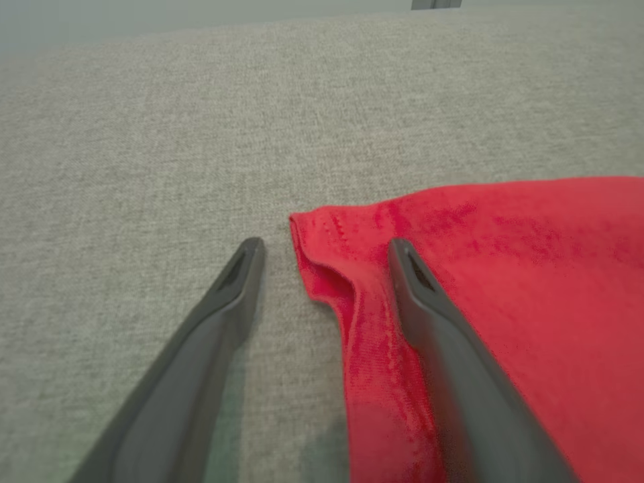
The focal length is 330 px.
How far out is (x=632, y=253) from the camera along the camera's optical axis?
0.302ft

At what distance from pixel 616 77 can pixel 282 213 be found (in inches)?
6.79

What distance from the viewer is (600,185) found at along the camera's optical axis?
0.106 meters

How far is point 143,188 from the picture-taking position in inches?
4.62

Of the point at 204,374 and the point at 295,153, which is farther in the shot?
the point at 295,153

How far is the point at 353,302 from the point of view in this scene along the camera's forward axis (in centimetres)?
9.0

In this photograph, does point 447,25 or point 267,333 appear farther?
point 447,25

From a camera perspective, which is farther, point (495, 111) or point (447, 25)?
point (447, 25)

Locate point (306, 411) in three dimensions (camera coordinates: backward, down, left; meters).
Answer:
(-0.079, 0.040, 0.004)

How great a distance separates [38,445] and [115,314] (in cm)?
3.4

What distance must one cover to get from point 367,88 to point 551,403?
13.2 cm

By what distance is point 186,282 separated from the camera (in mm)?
97

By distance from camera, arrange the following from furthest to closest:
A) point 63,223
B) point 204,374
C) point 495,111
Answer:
1. point 495,111
2. point 63,223
3. point 204,374

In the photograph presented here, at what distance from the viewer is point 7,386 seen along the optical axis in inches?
3.24

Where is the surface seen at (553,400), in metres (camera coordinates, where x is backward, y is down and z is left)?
(-0.075, 0.036, -0.053)

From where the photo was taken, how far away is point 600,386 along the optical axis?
7.6cm

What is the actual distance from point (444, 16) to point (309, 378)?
216mm

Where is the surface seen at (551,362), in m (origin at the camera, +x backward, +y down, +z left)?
(-0.079, 0.029, -0.056)

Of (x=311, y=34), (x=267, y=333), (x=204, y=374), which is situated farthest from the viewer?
(x=311, y=34)

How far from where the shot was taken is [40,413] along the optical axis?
79 millimetres

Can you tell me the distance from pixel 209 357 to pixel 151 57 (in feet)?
0.589

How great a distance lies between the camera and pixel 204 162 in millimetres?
123

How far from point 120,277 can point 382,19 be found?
0.195 meters
